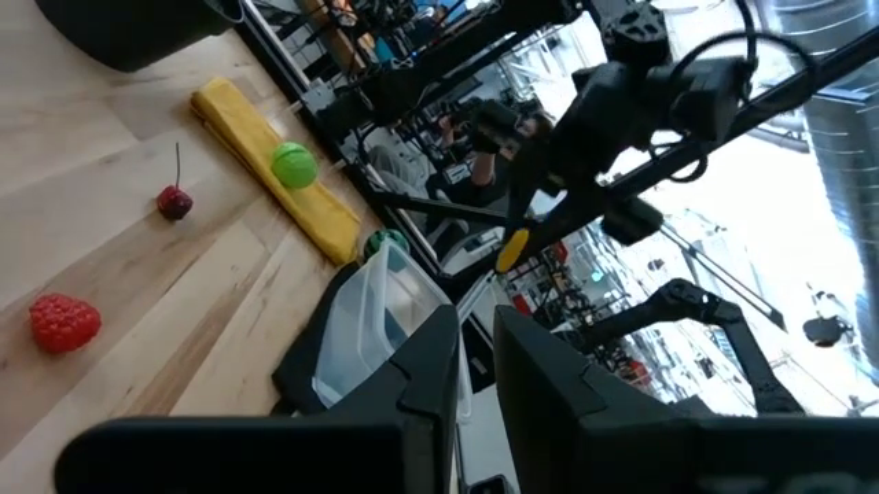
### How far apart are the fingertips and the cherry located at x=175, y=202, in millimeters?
290 mm

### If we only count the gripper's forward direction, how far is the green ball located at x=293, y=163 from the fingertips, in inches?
15.4 in

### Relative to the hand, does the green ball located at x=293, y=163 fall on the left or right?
Left

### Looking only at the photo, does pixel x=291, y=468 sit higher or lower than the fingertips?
Lower

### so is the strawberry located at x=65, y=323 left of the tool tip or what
Yes

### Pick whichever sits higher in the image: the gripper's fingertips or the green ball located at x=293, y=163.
The green ball located at x=293, y=163

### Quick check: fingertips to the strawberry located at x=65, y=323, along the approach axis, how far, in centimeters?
7.8 cm

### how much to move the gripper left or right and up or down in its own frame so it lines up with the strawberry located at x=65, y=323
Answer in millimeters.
Left: 180 mm, then down: 43 mm

